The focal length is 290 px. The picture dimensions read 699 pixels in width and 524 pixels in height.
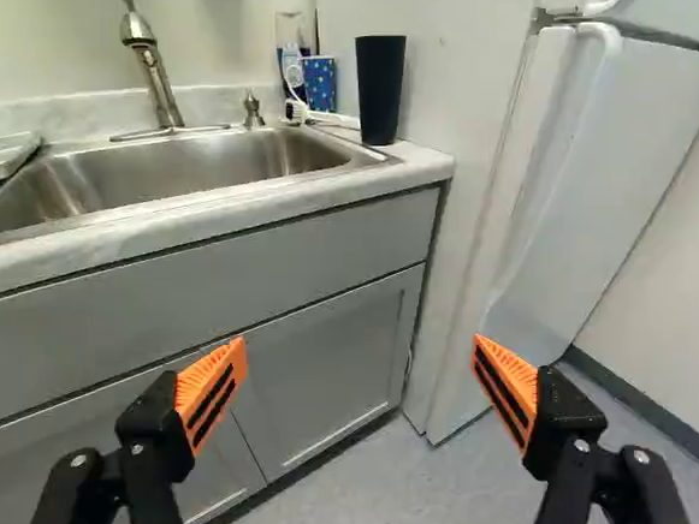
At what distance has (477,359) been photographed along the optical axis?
0.167 meters

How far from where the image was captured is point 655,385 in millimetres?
872

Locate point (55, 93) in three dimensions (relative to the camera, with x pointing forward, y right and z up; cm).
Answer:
(64.6, -64.7, 37.2)

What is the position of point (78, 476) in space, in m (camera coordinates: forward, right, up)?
(0.091, -0.091, -0.072)

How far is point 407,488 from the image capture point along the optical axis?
2.418 ft

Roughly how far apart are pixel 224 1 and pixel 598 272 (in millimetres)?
1189

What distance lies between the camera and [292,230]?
15.99 inches

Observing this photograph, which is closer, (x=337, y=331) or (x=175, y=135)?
(x=337, y=331)

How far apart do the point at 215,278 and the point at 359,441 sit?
29.06 inches

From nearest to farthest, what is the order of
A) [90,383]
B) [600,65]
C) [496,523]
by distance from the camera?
1. [600,65]
2. [90,383]
3. [496,523]

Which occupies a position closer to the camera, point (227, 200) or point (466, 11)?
point (227, 200)

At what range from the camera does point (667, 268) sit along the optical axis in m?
0.784

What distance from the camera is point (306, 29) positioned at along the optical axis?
788mm

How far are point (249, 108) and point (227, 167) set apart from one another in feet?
0.519

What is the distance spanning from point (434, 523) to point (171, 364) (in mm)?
754

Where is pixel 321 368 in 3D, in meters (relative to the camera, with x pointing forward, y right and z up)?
(0.598, -0.058, -0.227)

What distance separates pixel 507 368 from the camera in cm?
13.8

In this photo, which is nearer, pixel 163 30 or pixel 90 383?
pixel 90 383

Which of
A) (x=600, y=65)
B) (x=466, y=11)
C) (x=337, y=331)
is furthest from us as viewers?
(x=337, y=331)

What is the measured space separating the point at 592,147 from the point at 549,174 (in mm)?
121

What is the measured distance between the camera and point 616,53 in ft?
0.995

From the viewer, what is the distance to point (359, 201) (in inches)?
17.29

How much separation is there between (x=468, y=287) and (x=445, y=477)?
1.982 ft
